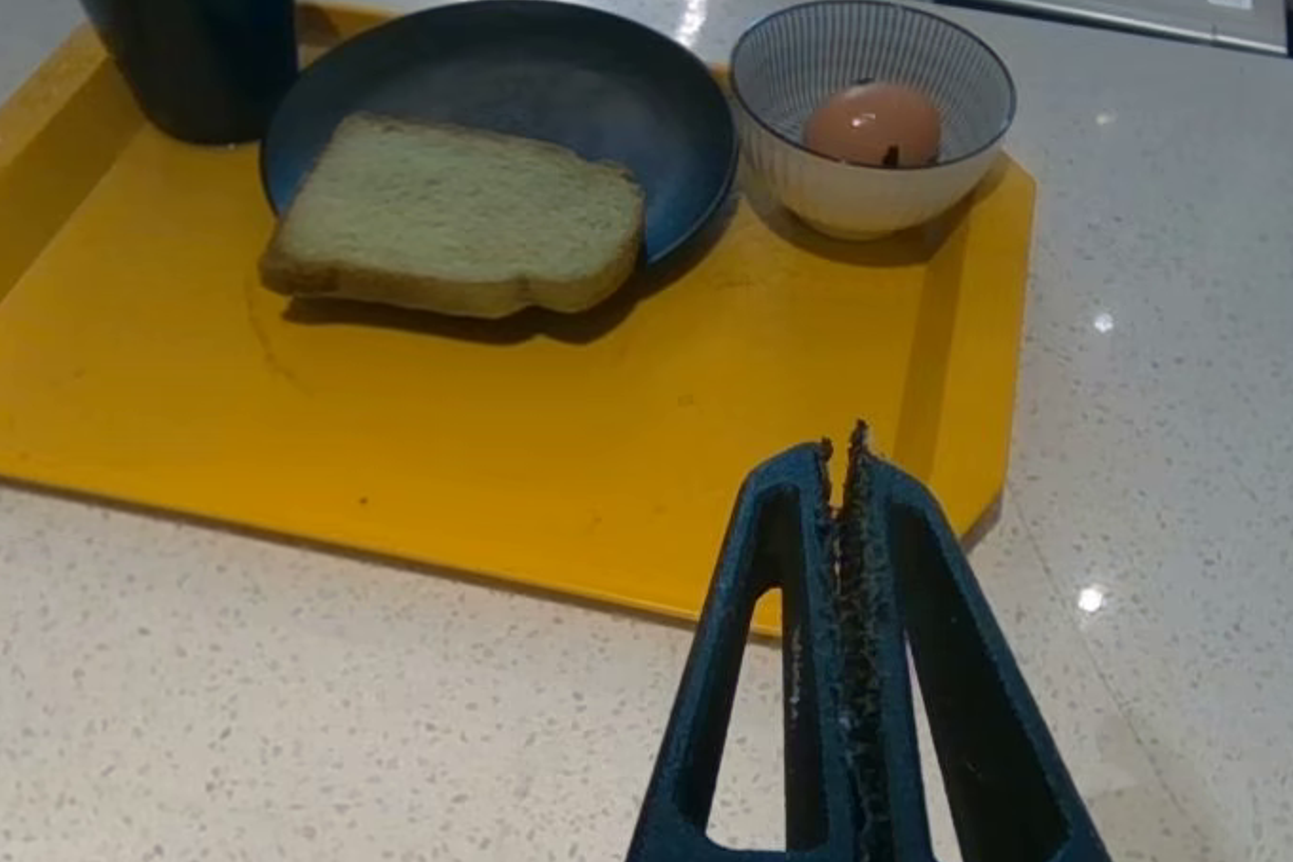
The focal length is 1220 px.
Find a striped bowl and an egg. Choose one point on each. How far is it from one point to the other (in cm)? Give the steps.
Striped bowl: pixel (838, 42), depth: about 51.7 cm
Egg: pixel (872, 124), depth: about 49.9 cm
Gap in the image plane: about 4.4 cm
Depth gap = 51.7 - 49.9 = 1.8 cm
Straight-line distance = sqrt(gap in the image plane^2 + depth gap^2) = sqrt(4.4^2 + 1.8^2) = 4.8 cm
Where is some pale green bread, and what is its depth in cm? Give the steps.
Location: (450, 219)
Edges: (295, 200), (640, 242)
Size in the image = sqrt((640 - 295)^2 + (242 - 200)^2) = 348 px
Real size: about 13.6 cm
Depth = focal length * real size / size in the image = 1220 * 13.6 / 348 = 47.7 cm
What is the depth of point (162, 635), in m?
0.397
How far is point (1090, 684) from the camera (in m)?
0.399
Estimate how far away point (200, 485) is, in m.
0.431
